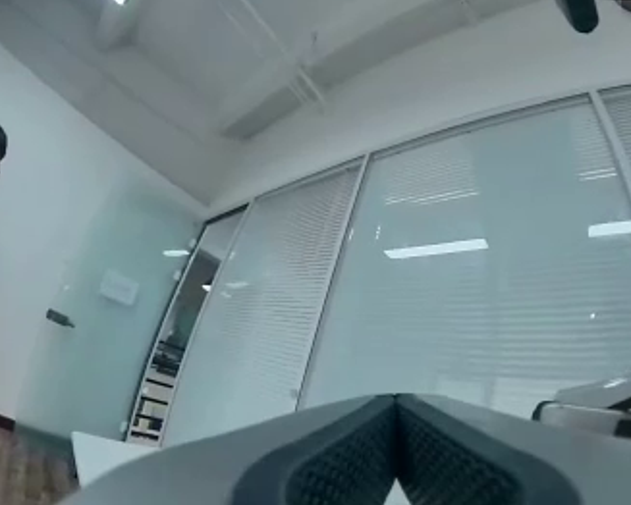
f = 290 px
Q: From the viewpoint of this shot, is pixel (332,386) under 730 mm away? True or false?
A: false
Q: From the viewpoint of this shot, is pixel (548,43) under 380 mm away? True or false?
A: false
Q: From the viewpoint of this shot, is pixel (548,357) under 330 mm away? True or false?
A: false
